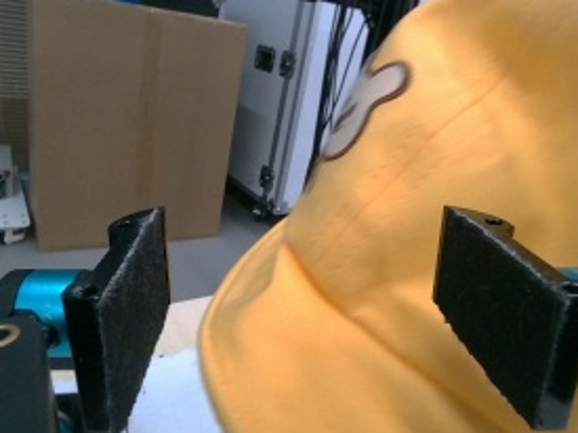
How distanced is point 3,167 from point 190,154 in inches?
31.29

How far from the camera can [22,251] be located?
1546 millimetres

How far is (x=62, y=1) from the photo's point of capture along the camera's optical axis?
4.334 ft

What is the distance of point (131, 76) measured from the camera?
1.527 metres

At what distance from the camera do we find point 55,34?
1.342 metres

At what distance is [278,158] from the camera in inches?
81.24

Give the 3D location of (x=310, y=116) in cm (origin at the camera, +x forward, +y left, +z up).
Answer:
(195.6, -8.5, 42.3)

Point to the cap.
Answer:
(461, 129)

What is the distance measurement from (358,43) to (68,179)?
1.046 m

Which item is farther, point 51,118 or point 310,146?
point 310,146

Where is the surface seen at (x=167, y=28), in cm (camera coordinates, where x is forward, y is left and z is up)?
(154.9, 42.1, 64.8)

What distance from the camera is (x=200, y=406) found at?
1.058 feet

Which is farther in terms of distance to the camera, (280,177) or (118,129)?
(280,177)

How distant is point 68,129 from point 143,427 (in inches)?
54.96

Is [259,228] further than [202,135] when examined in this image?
Yes

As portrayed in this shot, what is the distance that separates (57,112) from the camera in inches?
56.11

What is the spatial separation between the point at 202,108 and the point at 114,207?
0.501 metres

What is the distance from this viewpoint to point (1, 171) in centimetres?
177.5
